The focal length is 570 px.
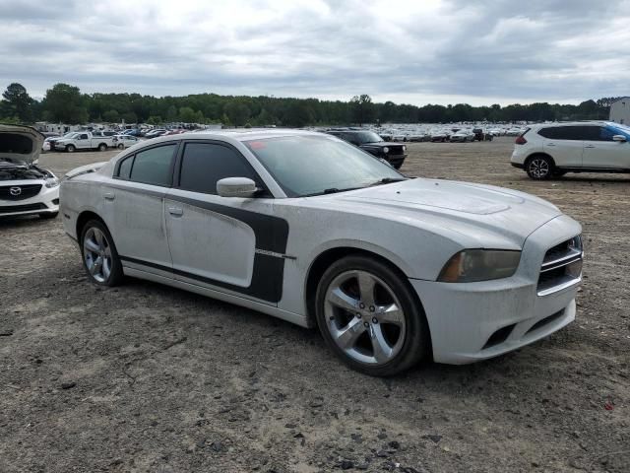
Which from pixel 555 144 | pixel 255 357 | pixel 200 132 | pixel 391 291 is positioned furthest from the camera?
pixel 555 144

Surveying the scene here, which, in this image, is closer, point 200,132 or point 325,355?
point 325,355

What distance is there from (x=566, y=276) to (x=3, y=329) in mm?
4211

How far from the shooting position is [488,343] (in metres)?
3.14

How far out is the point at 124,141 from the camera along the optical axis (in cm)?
4541

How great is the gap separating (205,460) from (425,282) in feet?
4.76

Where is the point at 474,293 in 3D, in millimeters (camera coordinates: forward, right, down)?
(3033, 853, 302)

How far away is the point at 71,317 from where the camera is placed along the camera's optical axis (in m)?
4.76

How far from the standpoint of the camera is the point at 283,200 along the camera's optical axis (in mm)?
3912

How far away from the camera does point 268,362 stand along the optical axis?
3781 mm

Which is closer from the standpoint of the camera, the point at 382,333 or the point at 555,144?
the point at 382,333

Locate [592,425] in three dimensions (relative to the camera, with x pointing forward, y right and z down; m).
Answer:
(2.90, 1.41, 0.96)

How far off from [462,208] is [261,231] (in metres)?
1.36

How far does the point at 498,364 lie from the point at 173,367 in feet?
6.91

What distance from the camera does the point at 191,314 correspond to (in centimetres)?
473

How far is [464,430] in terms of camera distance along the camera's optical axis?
9.52ft

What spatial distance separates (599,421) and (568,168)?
13.5 metres

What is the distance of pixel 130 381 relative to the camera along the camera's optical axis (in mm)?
3549

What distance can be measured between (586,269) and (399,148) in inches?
527

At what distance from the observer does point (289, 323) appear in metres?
4.45

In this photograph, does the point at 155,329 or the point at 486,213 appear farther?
the point at 155,329

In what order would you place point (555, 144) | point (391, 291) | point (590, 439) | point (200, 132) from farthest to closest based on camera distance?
1. point (555, 144)
2. point (200, 132)
3. point (391, 291)
4. point (590, 439)

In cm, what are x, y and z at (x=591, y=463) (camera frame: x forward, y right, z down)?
(259, 126, 103)
